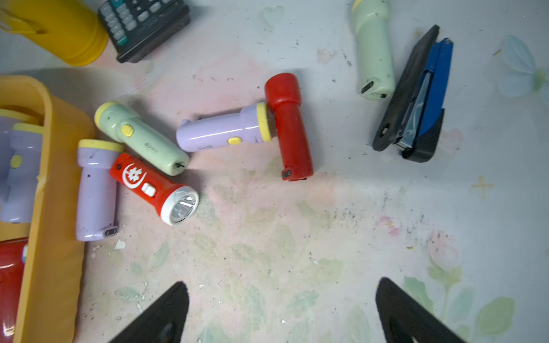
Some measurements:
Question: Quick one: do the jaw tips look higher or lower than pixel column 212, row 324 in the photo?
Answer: higher

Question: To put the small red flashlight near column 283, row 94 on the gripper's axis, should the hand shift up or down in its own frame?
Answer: up

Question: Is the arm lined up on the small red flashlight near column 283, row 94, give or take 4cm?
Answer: no

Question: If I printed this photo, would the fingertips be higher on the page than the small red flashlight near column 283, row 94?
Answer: no

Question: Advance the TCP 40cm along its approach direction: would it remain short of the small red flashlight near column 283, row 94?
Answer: no

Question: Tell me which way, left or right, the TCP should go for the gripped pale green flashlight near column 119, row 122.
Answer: left

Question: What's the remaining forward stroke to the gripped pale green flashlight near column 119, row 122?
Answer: around 7.4in

